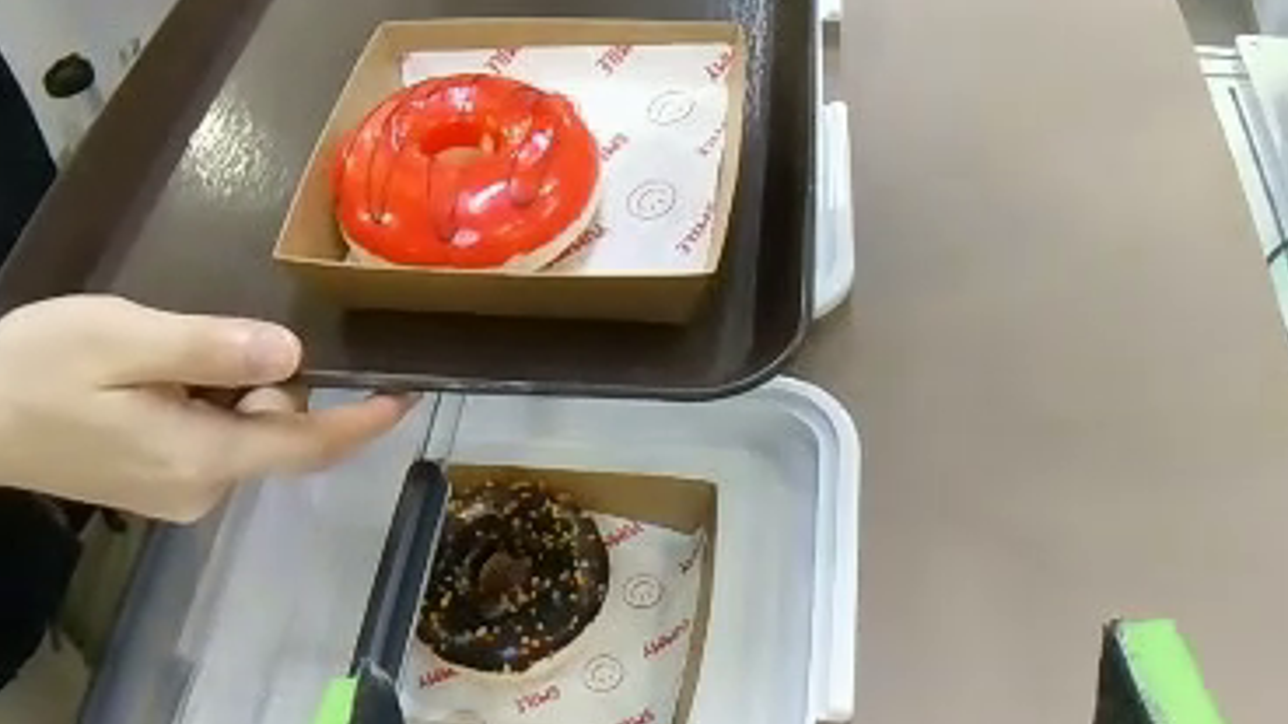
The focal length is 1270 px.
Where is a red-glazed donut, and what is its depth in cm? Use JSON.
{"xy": [470, 173], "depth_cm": 40.0}
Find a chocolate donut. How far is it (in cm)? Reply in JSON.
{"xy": [523, 575], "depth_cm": 54.7}
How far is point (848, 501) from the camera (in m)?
0.57
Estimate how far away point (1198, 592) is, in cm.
54.3
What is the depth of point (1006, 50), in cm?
82.9
